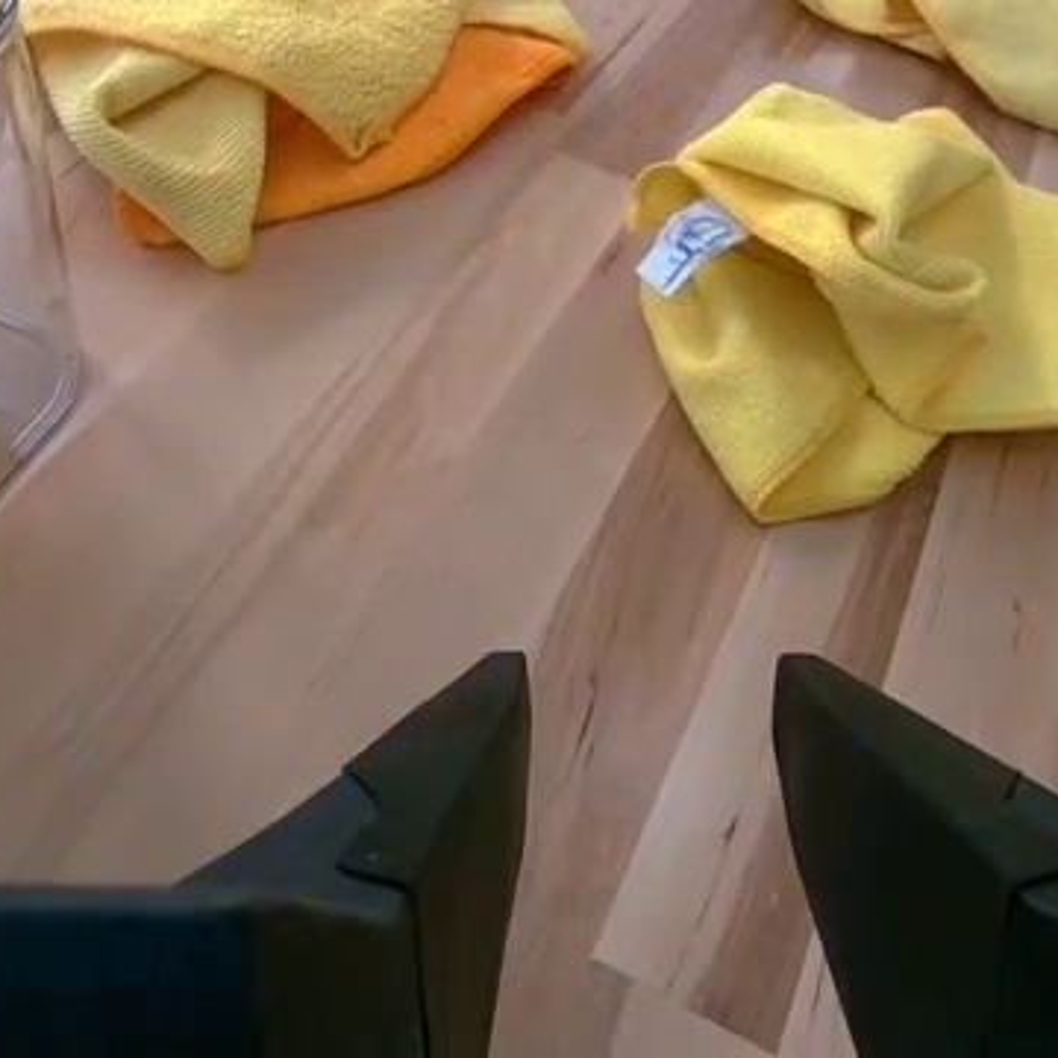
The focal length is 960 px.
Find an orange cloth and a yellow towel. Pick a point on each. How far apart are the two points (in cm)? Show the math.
Orange cloth: pixel (501, 63), depth ≈ 34.6 cm
Yellow towel: pixel (906, 318), depth ≈ 27.0 cm
Gap in the image plane ≈ 16.4 cm
Depth gap = 34.6 − 27.0 = 7.6 cm
Total distance = √(gap in the image plane² + depth gap²) = √(16.4² + 7.6²) = 18.1 cm
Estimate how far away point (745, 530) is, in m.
0.275
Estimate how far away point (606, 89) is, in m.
0.382
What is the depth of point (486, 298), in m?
0.308
